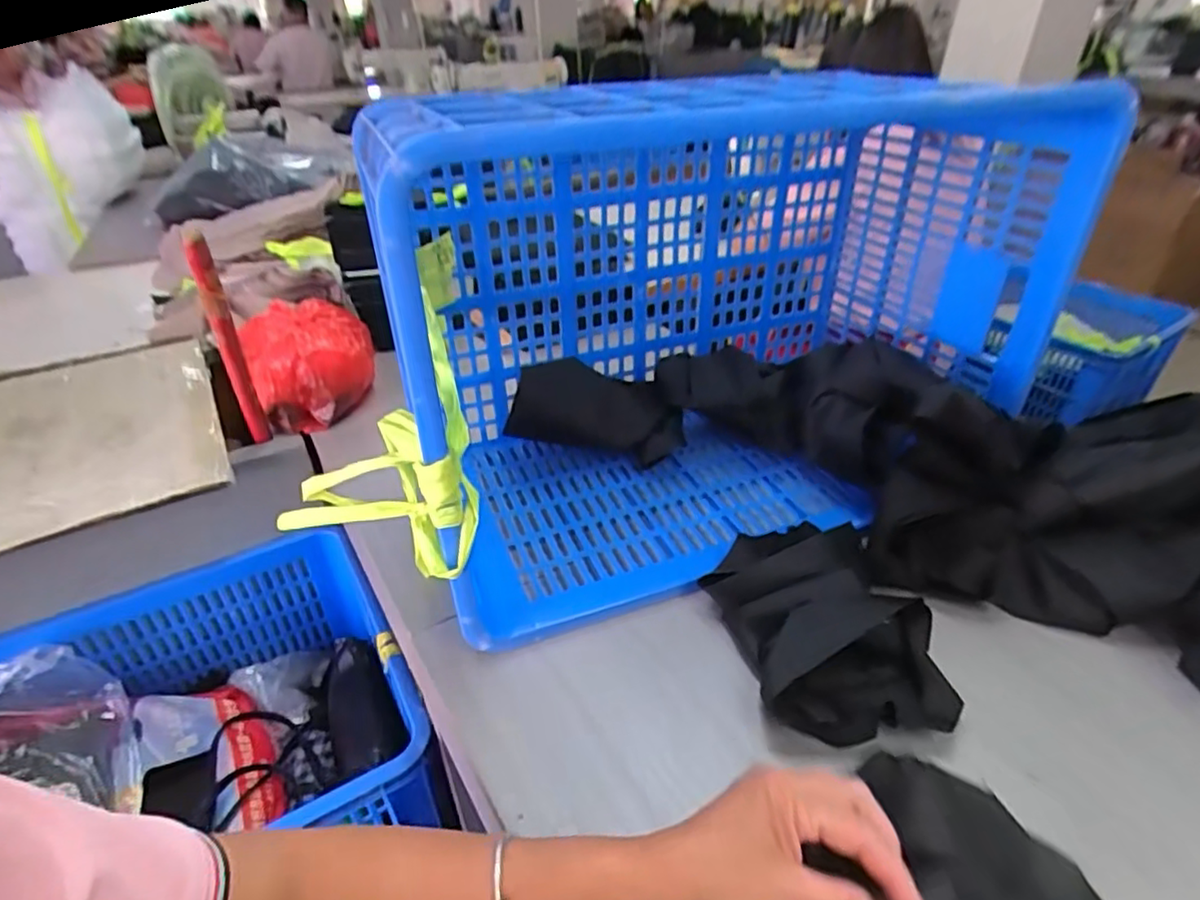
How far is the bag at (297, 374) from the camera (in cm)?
90.0
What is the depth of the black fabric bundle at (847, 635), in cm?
54.2
